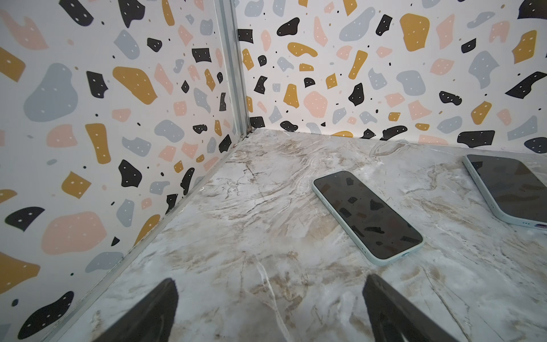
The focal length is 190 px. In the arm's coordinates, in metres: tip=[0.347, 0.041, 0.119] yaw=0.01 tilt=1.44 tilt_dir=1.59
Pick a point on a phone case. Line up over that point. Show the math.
Phone case: at (379, 261)
Spot straight below the gripper: below the picture
Error right in the picture: about 0.116 m
Error up in the picture: about 0.076 m
Picture right, in the arm's axes = (cos(yaw), sin(yaw)) = (cos(0.01), sin(0.01)) = (1.000, 0.010)
Picture up, in the arm's axes = (-sin(yaw), cos(yaw)) = (-0.010, 1.000)
Move = error right * picture right + error up * picture up = 0.116 * (1.000, 0.010) + 0.076 * (-0.010, 1.000) = (0.115, 0.077) m
Goal = tip + move = (0.347, 0.041) + (0.115, 0.077) = (0.462, 0.118) m
Length of the move = sqrt(0.115^2 + 0.077^2) = 0.138 m
Already lined up (within 0.02 m)? 0.138 >= 0.02, so no
